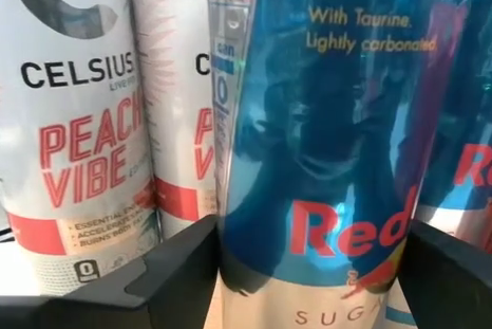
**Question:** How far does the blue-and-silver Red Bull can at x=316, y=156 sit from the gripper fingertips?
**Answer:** 1.8 inches

